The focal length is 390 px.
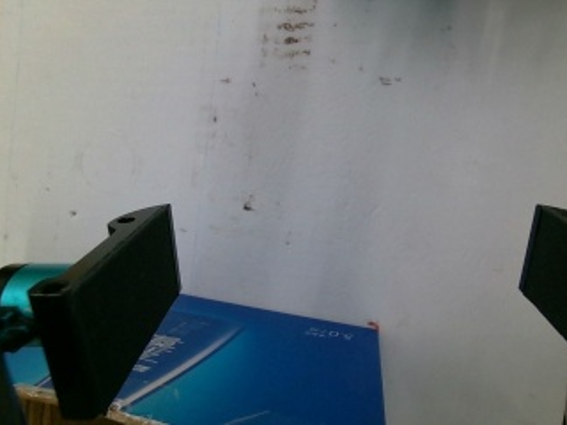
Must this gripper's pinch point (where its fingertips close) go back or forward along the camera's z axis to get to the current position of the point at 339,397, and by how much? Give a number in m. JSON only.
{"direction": "forward", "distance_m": 0.072}

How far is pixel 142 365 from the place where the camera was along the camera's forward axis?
7.59 inches

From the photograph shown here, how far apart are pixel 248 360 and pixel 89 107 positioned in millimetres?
256

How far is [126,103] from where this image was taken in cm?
33.2

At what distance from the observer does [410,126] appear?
0.284m

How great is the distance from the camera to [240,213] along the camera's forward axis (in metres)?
0.313

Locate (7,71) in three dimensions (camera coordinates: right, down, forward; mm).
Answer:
(-239, -123, 354)

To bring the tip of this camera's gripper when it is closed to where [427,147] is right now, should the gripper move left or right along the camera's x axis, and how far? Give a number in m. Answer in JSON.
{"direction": "right", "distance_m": 0.090}

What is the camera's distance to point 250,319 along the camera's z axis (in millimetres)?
280

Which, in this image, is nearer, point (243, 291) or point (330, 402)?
point (330, 402)

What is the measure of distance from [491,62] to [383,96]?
82 millimetres

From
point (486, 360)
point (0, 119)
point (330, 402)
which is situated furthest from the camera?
point (0, 119)

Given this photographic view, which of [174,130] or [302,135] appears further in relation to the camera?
[174,130]

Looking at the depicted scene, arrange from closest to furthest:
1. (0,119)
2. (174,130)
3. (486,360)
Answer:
1. (486,360)
2. (174,130)
3. (0,119)

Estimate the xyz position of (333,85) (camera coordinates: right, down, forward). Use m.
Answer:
(0.040, -0.098, 0.296)

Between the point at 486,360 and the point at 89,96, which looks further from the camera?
the point at 89,96

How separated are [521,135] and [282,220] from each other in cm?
19.0

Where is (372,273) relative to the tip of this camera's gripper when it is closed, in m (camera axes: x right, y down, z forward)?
(0.050, 0.040, 0.180)

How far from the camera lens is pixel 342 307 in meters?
0.297

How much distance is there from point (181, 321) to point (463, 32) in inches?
11.34

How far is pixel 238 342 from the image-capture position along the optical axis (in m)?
0.236

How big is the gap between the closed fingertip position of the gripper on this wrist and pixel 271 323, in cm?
18.2

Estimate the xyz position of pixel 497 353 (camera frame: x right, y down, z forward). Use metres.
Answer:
(0.160, 0.106, 0.274)

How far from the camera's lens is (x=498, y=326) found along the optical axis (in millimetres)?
274

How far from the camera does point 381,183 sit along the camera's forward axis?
0.290 meters

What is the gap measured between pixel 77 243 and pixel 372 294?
0.253 m

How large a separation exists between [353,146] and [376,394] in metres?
0.176
